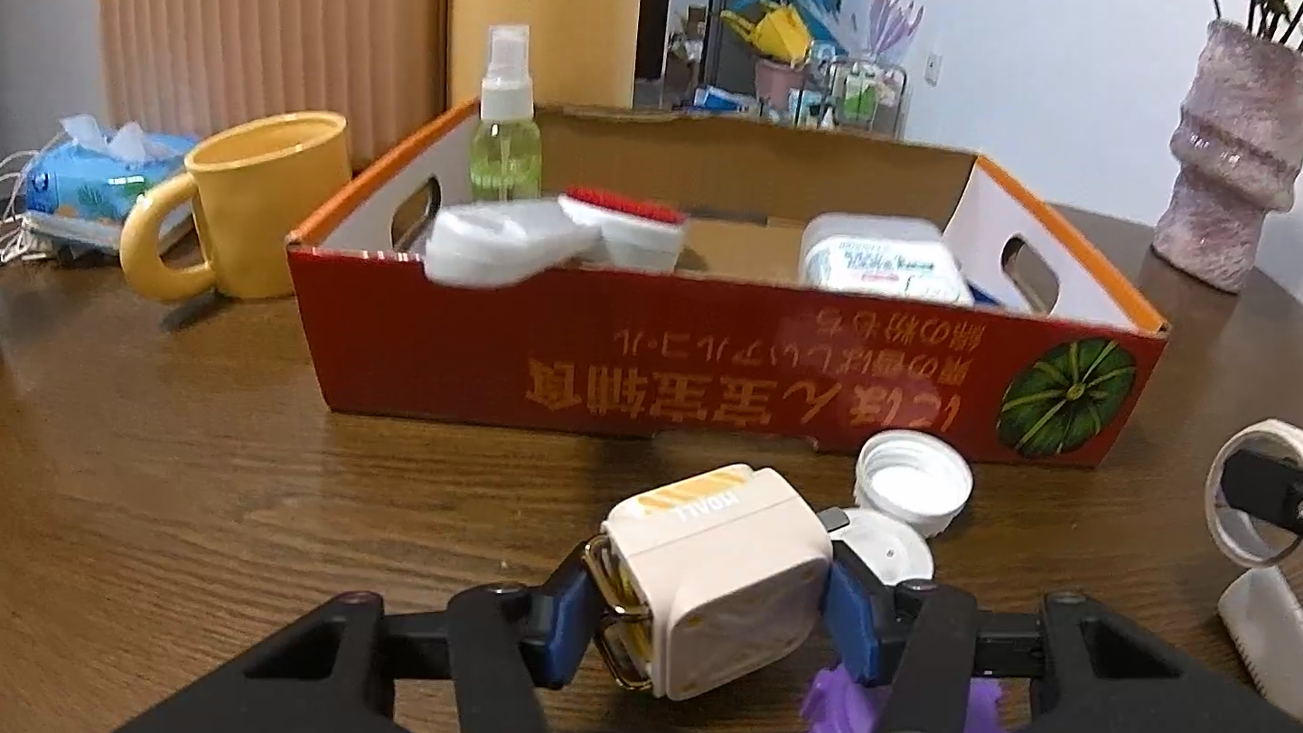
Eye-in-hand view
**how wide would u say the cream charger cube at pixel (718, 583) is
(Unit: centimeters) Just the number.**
4.4

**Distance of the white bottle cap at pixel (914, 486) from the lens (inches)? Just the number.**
8.7

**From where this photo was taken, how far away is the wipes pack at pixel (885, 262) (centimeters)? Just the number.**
25.0

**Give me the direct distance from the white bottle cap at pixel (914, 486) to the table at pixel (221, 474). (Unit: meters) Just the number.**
0.248

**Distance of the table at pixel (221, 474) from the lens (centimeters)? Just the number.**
19.7

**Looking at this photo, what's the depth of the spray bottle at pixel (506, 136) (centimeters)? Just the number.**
25.9

